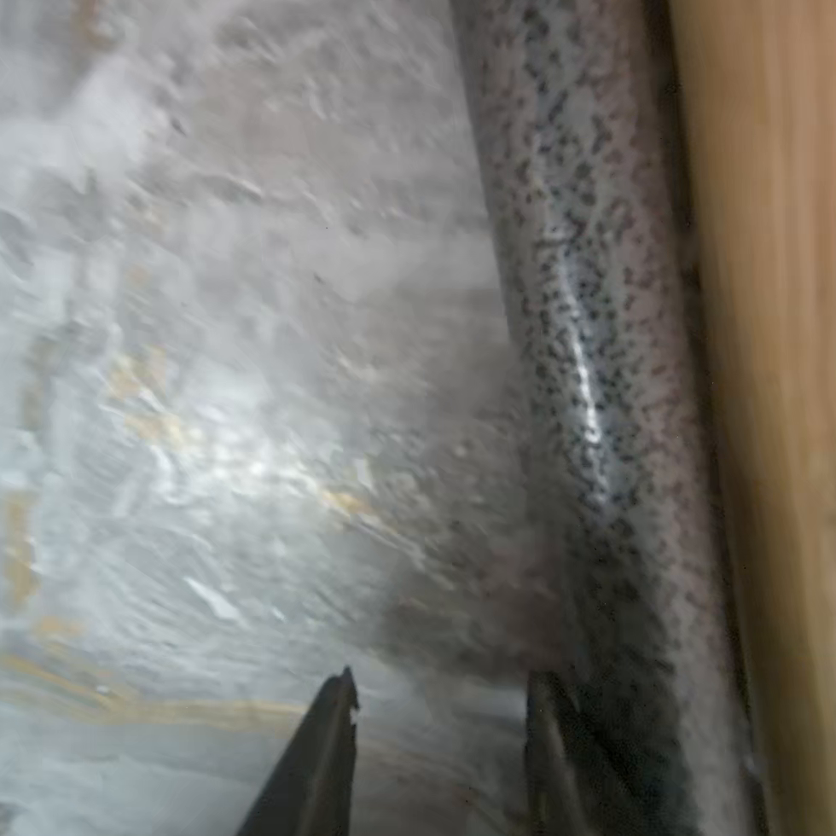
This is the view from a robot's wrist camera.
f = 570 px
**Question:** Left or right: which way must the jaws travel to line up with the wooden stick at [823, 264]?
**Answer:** Measured against the claw, the wooden stick at [823, 264] lies right.

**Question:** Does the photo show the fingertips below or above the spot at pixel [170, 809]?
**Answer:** In the photo, the fingertips are above the spot at pixel [170, 809].

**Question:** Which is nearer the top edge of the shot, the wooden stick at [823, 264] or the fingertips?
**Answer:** The wooden stick at [823, 264] is nearer the top of the shot than the fingertips.

